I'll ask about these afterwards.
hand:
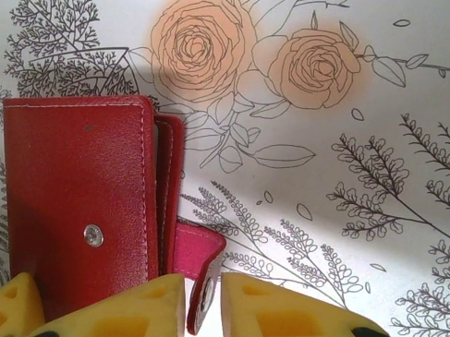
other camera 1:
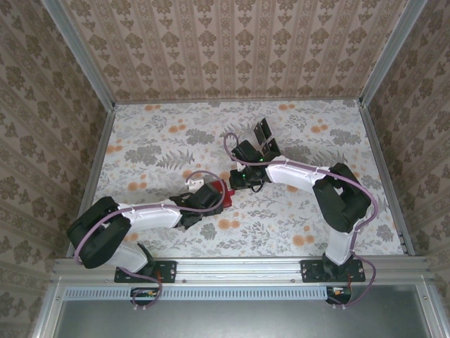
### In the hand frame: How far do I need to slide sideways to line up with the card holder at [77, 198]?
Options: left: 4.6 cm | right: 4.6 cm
left: 4.6 cm

